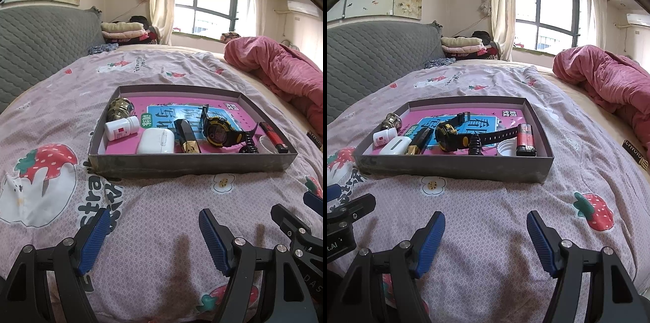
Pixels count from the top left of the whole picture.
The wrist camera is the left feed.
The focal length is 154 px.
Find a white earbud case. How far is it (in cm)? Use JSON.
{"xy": [156, 140], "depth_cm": 18.4}
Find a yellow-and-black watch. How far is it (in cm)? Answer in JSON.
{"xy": [220, 130], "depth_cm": 18.7}
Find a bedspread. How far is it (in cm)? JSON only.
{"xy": [158, 198], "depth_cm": 16.4}
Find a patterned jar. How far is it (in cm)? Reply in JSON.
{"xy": [118, 109], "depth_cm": 21.4}
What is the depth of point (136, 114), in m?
0.267
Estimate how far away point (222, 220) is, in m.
0.148
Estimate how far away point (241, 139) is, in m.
0.196
